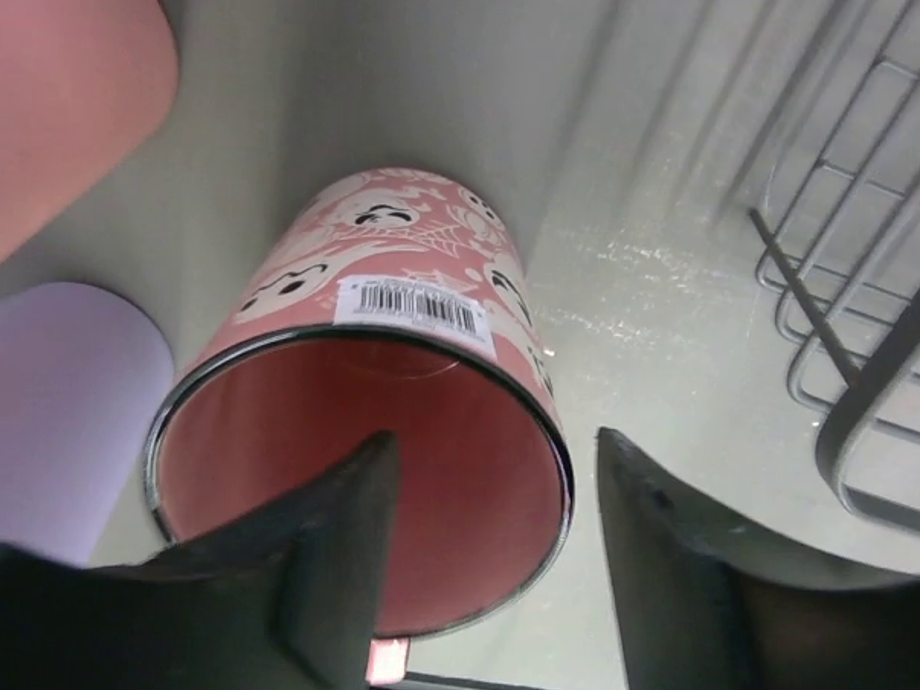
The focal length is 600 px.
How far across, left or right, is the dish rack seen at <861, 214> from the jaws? Right by 13.3 cm.
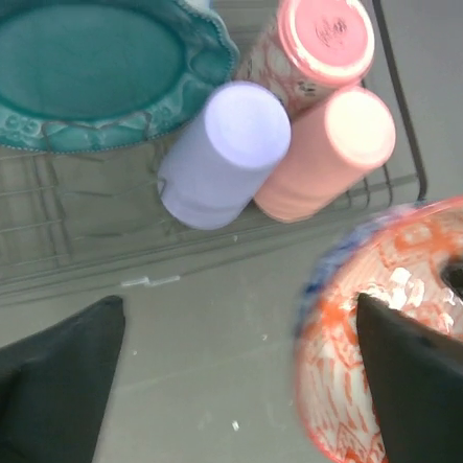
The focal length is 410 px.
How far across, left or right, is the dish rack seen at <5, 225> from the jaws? Left by 20.3 cm.
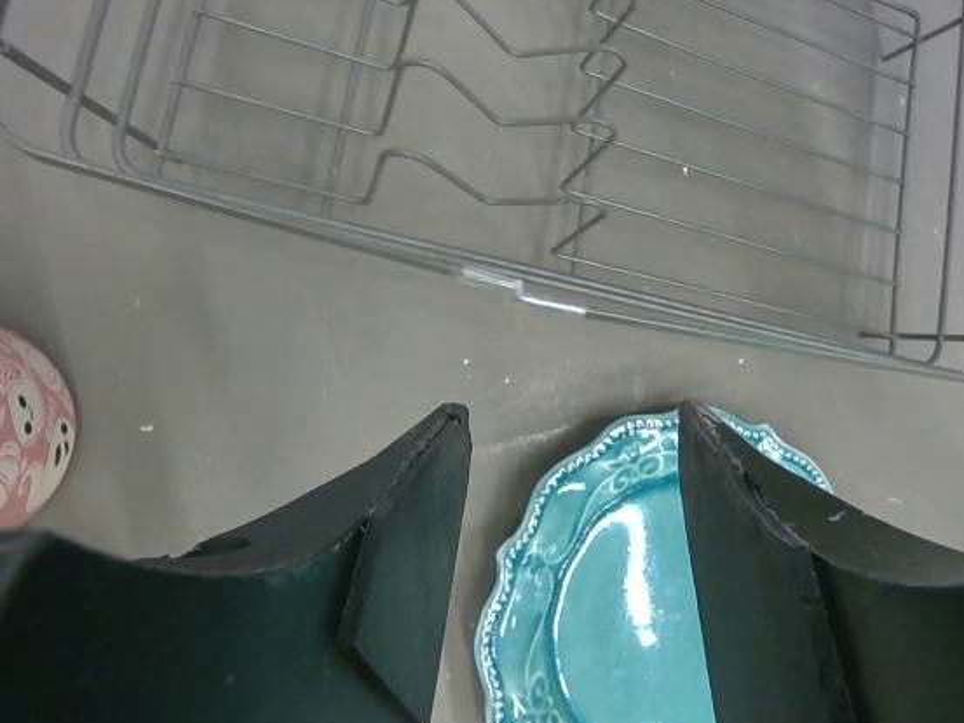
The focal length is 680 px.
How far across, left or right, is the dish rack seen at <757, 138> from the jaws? Right by 10.3 cm.
